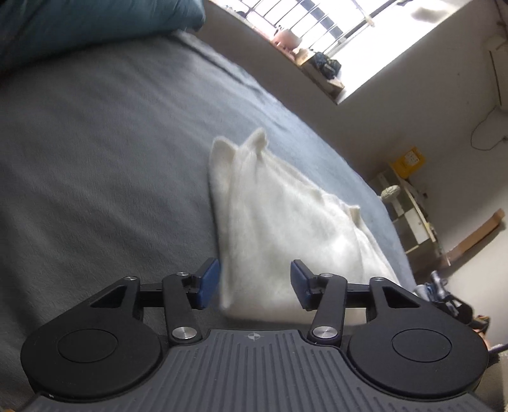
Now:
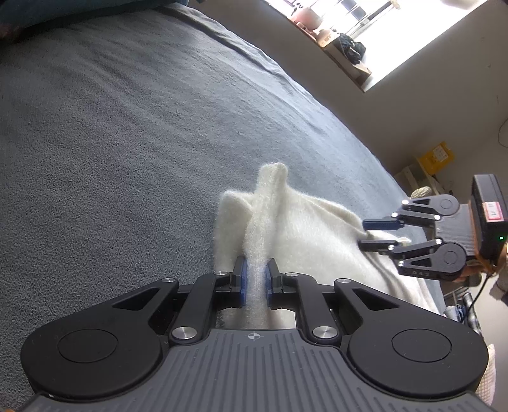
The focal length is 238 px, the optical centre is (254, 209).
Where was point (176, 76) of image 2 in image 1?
[182, 85]
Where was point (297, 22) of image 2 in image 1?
[278, 43]
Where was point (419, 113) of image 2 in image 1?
[390, 122]
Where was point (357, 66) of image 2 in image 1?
[331, 81]
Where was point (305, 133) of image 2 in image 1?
[271, 129]
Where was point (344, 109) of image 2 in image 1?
[319, 121]
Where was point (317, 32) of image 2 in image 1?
[296, 51]
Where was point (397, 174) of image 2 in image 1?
[371, 180]
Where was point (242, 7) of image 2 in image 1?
[228, 30]
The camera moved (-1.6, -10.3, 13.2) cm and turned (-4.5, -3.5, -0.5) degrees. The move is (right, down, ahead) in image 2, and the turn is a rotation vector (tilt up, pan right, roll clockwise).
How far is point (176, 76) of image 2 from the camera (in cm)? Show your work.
Same point in image 1: (182, 85)
Lens distortion: too large to triangulate
Depth by eye ≈ 24.0 cm
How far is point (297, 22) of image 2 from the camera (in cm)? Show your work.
Same point in image 1: (278, 43)
Lens distortion: too large to triangulate
Depth by eye ≈ 119.5 cm
